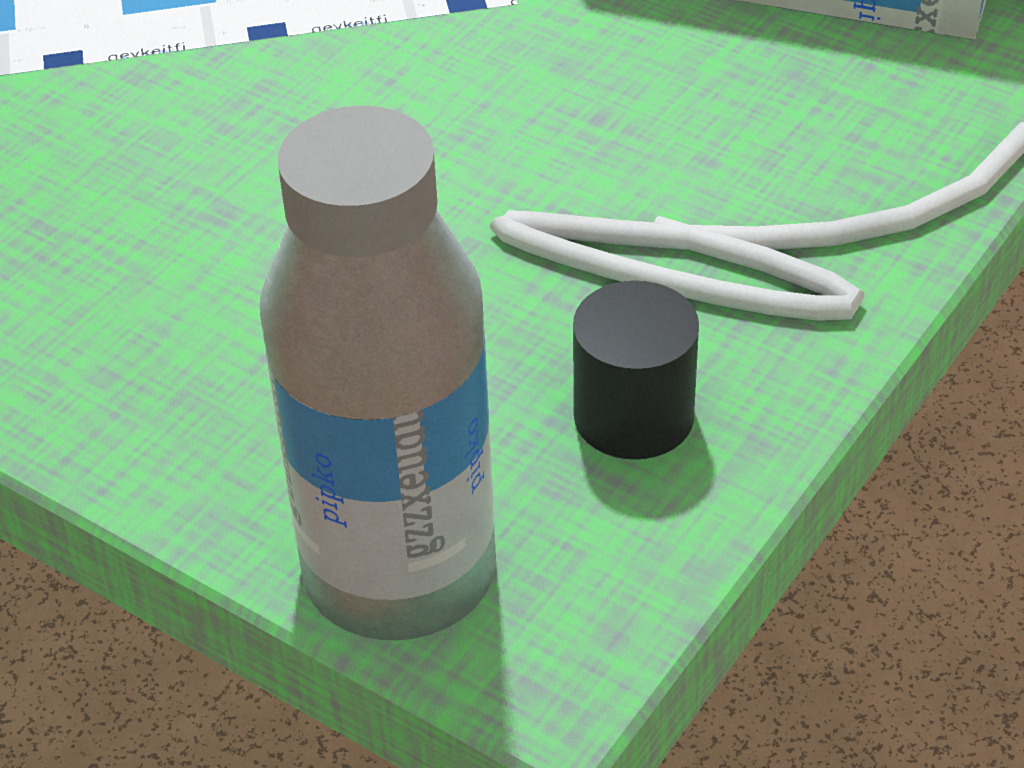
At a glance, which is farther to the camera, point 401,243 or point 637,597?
point 637,597

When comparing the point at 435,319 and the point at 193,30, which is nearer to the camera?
the point at 435,319

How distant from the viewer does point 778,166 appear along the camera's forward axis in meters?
0.577

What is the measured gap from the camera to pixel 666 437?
19.63 inches

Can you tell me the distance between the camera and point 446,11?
0.632m

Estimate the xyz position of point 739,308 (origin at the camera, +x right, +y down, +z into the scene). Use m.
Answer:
(0.059, -0.020, 0.535)

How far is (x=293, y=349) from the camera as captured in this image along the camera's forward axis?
407mm

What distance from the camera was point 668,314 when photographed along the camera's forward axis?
49.1 cm

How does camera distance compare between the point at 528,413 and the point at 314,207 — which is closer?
the point at 314,207

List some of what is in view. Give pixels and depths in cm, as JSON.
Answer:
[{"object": "bottle", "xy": [379, 379], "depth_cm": 40.4}]

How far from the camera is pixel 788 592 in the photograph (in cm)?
130.3

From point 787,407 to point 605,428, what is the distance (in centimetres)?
4.9

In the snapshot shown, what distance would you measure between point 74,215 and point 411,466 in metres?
0.189

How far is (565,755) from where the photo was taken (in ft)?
1.452

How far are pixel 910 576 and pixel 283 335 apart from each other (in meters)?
0.960

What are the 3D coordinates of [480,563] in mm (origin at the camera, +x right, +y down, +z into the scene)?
(-7, 41, 464)

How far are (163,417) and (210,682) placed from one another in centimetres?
77.8

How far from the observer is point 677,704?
0.466m
